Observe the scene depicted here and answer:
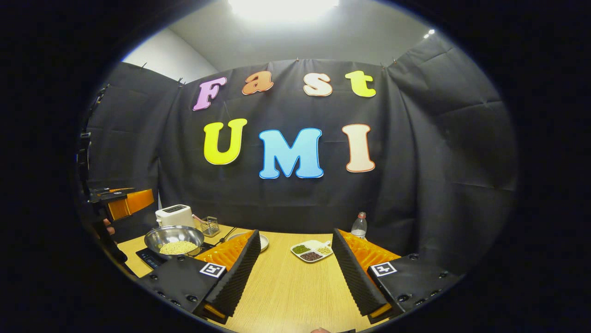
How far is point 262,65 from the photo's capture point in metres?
0.86

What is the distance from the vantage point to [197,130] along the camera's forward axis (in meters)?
0.83

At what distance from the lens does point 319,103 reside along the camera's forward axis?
2.619 ft

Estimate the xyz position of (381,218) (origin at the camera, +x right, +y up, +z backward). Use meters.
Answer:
(0.494, -0.315, -0.719)

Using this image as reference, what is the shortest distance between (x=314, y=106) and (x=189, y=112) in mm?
953

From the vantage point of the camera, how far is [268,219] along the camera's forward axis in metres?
0.81

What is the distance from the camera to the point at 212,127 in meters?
0.82

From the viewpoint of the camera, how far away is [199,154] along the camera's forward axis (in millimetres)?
829

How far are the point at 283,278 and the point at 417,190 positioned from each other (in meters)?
0.78

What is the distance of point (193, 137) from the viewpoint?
83.3 cm

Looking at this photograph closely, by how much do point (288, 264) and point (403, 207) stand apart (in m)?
0.68

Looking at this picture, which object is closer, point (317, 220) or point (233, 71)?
point (317, 220)

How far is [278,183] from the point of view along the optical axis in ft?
2.66

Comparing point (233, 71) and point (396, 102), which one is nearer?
point (396, 102)

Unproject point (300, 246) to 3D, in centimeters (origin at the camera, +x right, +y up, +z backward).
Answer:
(1.6, -39.3, -59.1)

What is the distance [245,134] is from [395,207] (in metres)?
1.00

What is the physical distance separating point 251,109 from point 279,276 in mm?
991

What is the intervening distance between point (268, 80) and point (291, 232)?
1.13 m

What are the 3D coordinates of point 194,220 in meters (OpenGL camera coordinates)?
(-0.683, -0.383, -0.762)

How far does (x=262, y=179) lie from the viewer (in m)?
0.82
